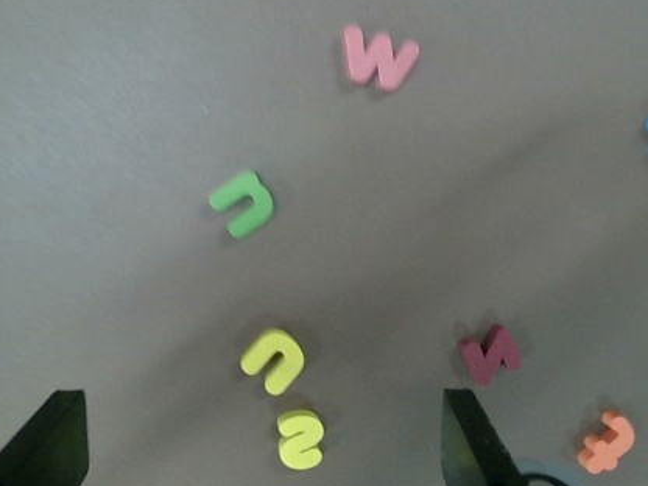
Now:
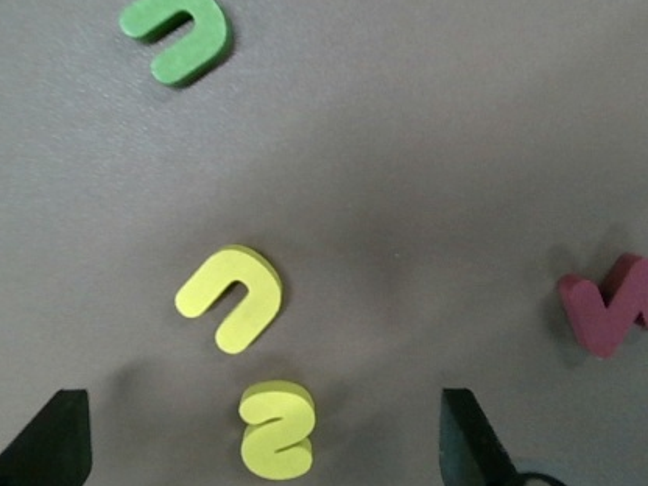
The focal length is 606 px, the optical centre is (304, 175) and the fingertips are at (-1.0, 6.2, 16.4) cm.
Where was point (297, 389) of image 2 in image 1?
[312, 414]
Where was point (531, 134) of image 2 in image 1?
[443, 258]
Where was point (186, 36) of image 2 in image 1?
[248, 209]
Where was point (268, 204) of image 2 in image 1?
[293, 304]
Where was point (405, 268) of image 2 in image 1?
[373, 338]
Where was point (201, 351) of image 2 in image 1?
[254, 394]
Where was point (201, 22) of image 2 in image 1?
[258, 201]
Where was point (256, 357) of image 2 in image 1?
[287, 396]
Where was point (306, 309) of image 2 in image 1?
[316, 365]
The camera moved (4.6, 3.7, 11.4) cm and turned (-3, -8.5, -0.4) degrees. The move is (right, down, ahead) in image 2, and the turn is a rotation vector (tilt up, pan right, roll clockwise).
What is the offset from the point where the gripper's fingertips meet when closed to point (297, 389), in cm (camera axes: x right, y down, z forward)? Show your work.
Same point in image 1: (312, 414)
Lens distortion: small
Corrected for the turn = (312, 414) rotated by (3, 8.5, 0.4) degrees = (400, 381)
Shift in x = 400 - 297 = 103 px
Pixels from centre = 400 - 304 = 96 px
Depth = (focal length * move right - pixels from centre * move ahead) / shift = (606 * 4.6 - 96 * 11.4) / 103 = (2787.6 - 1094.4) / 103 = 1693.2 / 103 = 16.4 cm
Right of the camera = (x - centre x) * depth / focal length = (297 - 304) * 16.4 / 606 = -0.2 cm
Down from the camera = (y - centre y) * depth / focal length = (389 - 175) * 16.4 / 606 = 5.8 cm
From the fingertips = (right, down, depth) - fingertips = (-0.2, 5.8, 16.4) - (-1.0, 6.2, 16.4) = (0.8, -0.4, 0.0) cm
If I closed now, would that point be between the fingertips? yes
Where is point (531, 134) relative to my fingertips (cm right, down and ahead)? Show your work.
Same point in image 1: (443, 258)
Lens distortion: small
Corrected for the turn = (443, 258) rotated by (3, 8.5, 0.4) degrees = (540, 230)
Shift in y = 230 - 134 = 96 px
Pixels from centre = 230 - 175 = 55 px
Depth = (focal length * move down - pixels from centre * move ahead) / shift = (606 * 3.7 - 55 * 11.4) / 96 = (2242.2 - 627) / 96 = 1615.2 / 96 = 16.8 cm
Right of the camera = (x - centre x) * depth / focal length = (531 - 304) * 16.8 / 606 = 6.3 cm
Down from the camera = (y - centre y) * depth / focal length = (134 - 175) * 16.8 / 606 = -1.1 cm
From the fingertips = (right, down, depth) - fingertips = (6.3, -1.1, 16.8) - (-1.0, 6.2, 16.4) = (7.3, -7.3, 0.4) cm
If I closed now, would that point be between the fingertips? no
